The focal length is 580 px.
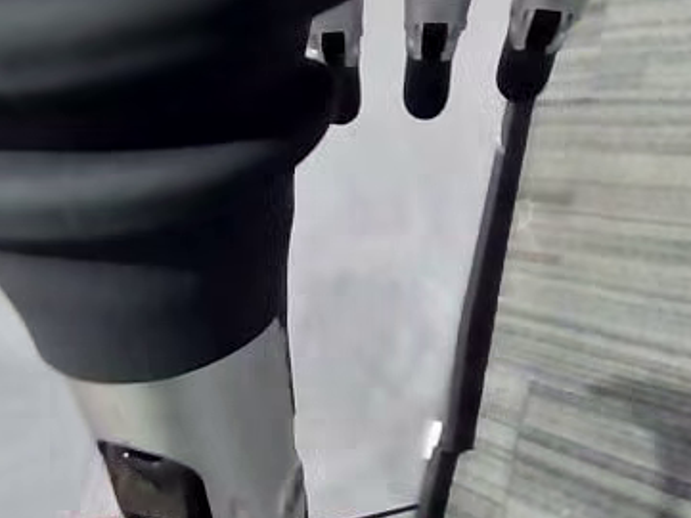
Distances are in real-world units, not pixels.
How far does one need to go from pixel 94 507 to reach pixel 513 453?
1.520 ft

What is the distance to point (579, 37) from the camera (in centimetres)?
70.9

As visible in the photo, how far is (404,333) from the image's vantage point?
2.021ft

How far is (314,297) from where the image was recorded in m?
0.51

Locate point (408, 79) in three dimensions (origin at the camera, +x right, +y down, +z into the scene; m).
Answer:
(0.019, -0.055, 0.171)

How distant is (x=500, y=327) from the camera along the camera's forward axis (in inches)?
27.92

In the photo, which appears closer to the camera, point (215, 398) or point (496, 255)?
point (215, 398)

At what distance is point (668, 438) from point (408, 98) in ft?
1.79

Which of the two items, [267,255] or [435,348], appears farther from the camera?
[435,348]

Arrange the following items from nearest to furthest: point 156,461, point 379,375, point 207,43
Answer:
point 207,43
point 156,461
point 379,375

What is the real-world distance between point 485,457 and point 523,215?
0.966 feet

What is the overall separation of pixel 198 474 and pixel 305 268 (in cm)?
42.6

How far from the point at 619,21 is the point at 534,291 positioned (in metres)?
0.34

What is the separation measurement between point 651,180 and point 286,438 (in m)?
0.66

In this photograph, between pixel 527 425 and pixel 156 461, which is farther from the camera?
pixel 527 425

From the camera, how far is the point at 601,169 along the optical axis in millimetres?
664

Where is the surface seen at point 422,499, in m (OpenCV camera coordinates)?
(0.089, 0.275, 0.681)

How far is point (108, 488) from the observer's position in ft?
1.25

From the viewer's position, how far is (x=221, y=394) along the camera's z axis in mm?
64

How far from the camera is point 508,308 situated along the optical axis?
70.5 centimetres

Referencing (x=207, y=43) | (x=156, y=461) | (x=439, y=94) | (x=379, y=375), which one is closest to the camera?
(x=207, y=43)

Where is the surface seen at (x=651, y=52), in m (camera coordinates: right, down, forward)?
(0.351, -0.237, 0.649)

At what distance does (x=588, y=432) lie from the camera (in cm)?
62.5
